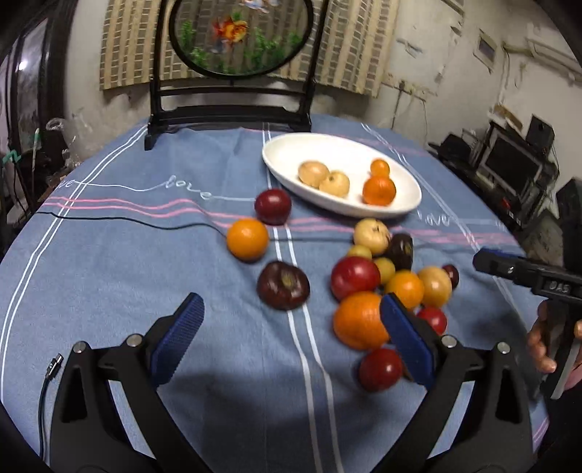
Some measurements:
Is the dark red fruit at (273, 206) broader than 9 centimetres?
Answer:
no
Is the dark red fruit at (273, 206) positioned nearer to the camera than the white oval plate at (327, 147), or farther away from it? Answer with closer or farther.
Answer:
closer
